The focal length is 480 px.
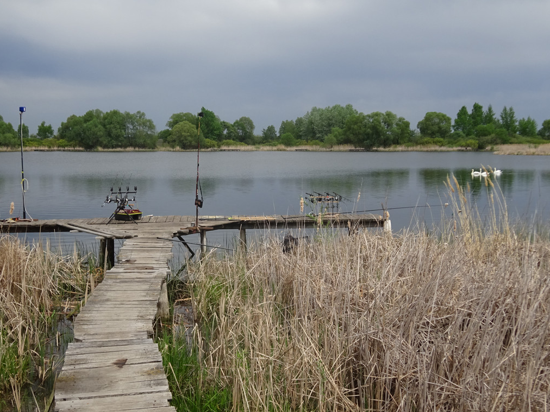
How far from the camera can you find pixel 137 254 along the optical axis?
6.68 metres

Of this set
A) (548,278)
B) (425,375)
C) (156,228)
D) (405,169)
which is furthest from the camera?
(405,169)

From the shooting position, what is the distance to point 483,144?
6171cm

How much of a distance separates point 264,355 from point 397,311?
96 centimetres

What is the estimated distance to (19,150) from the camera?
59573mm

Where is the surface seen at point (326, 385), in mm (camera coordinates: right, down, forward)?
(335, 1157, 3097)

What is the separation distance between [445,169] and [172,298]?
3120 centimetres

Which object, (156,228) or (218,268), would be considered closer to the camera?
(218,268)

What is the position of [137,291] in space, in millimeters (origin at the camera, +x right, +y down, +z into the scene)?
(-1459, 913, 5093)

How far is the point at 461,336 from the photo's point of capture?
3.14 metres

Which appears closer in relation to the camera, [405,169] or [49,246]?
[49,246]

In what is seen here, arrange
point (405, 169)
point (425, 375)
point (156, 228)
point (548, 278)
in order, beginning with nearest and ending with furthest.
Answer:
point (425, 375), point (548, 278), point (156, 228), point (405, 169)

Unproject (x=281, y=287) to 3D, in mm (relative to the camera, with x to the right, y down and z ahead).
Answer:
(70, 845, 4943)

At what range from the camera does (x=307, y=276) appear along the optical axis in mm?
4287

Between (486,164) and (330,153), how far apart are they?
26120 millimetres

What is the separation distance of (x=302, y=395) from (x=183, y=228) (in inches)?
224

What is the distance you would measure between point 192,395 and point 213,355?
1.58ft

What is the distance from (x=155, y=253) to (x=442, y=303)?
14.1ft

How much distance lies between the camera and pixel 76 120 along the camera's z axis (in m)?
68.6

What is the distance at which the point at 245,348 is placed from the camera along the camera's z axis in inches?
138

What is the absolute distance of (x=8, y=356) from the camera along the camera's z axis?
390 centimetres

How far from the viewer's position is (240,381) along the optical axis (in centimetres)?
305
